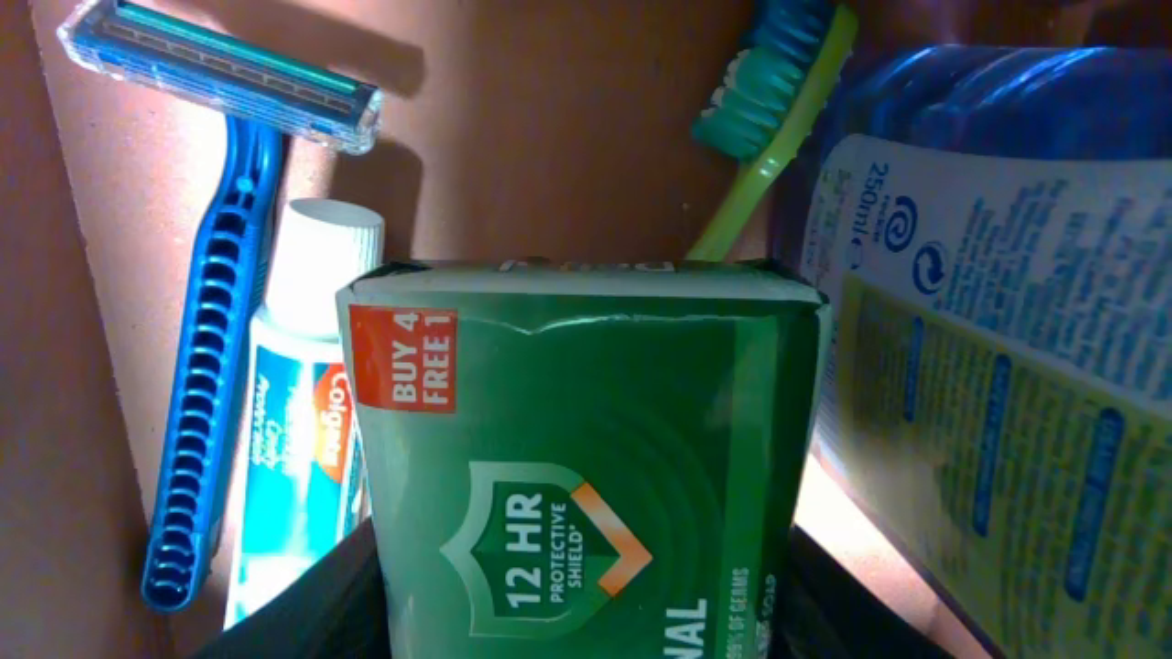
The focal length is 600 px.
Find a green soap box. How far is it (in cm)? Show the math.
Location: (586, 460)
Edges: (367, 460), (803, 460)
Size in pixels = 803 − 367 = 436 px
Physical size ≈ 4.7 cm
Distance from the camera = focal length × physical size ÷ size in pixels = 600 × 4.7 ÷ 436 = 6.5 cm
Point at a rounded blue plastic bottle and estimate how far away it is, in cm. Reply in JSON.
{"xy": [989, 275], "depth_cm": 6.5}
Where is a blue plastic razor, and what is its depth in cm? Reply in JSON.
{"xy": [211, 368], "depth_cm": 10.8}
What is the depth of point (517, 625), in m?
0.066
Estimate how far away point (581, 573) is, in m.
0.065
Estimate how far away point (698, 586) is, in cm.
6.5
